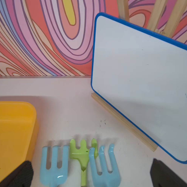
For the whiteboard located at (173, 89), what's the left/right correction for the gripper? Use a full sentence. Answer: Centering the tool tip on the whiteboard located at (173, 89) calls for a sideways translation of 13.6 centimetres to the right.
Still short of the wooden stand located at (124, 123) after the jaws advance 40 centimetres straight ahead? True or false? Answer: False
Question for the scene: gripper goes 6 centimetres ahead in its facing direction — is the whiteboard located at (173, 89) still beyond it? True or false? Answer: True
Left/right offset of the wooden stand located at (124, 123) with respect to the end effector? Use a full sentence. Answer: The side-to-side move that centers the gripper on the wooden stand located at (124, 123) is 8.0 centimetres to the right.
